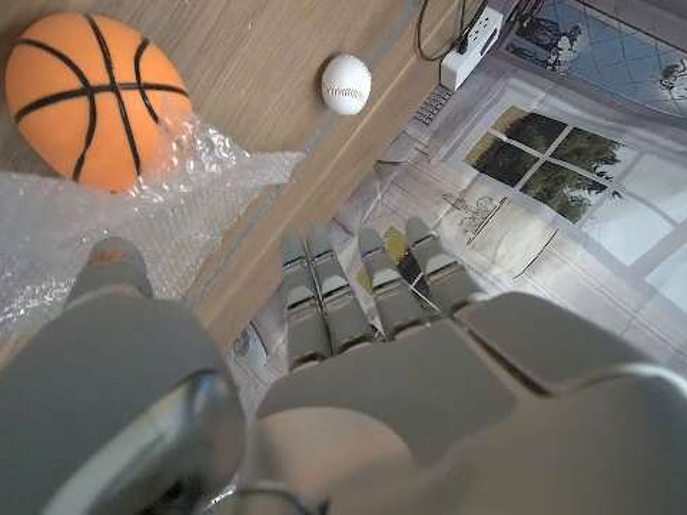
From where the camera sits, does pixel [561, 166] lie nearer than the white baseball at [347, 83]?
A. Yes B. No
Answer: B
